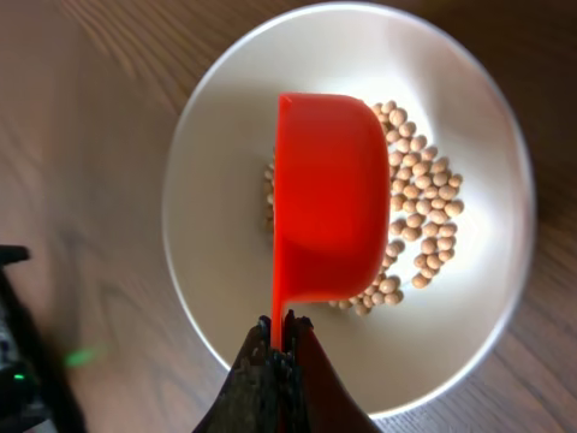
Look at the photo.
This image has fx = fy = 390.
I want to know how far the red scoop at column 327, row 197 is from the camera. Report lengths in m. 0.092
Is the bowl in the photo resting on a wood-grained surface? Yes, it is.
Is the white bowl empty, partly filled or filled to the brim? Partly filled
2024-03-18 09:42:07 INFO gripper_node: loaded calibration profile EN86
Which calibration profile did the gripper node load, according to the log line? The gripper node loaded calibration profile EN86.
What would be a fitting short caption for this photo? Red scoop over a bowl of small tan balls
